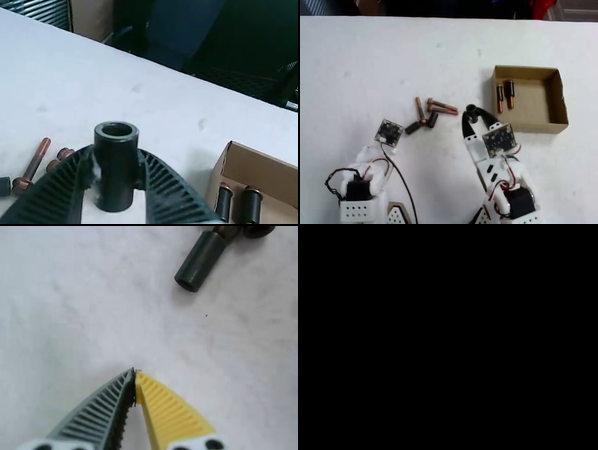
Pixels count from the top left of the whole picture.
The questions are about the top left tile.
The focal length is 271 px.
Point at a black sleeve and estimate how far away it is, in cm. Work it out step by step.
Position in the image: (114, 164)
Edges: (117, 121), (117, 212)
Apparent size = 212 - 121 = 91 px
Actual size ≈ 4.3 cm
Distance = focal length × actual size / apparent size = 271 × 4.3 / 91 = 12.8 cm
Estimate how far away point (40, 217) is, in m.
0.085
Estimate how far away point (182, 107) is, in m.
0.433
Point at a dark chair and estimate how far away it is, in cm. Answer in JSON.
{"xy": [254, 31], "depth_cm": 65.0}
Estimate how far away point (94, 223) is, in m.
0.258
